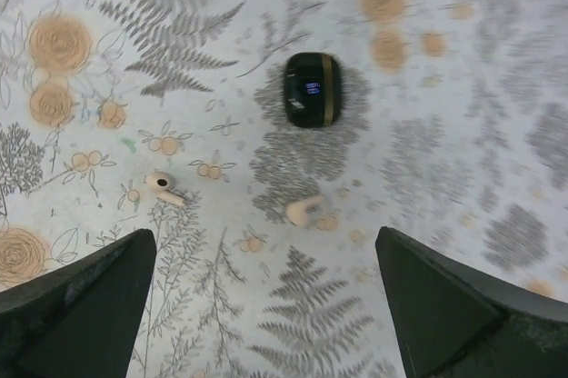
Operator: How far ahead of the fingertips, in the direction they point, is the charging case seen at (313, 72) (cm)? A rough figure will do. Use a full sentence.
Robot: In the gripper's forward direction, the gap from the tips to the charging case seen at (313, 72) measures 16 cm.
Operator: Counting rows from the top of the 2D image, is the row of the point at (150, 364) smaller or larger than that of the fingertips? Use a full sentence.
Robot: The row number is larger for the point at (150, 364).
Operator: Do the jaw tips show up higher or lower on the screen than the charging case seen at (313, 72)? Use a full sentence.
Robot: In the photo, the jaw tips appear lower than the charging case seen at (313, 72).
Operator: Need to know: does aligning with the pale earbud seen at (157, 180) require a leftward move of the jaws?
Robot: Yes
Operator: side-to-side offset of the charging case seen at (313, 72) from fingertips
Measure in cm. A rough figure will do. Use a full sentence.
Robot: To be in line with the charging case seen at (313, 72), the fingertips should slide 3 cm right.
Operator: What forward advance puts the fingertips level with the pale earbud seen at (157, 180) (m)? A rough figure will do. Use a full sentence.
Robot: Looking down the gripper's axis, the fingertips are behind the pale earbud seen at (157, 180) by 0.09 m.
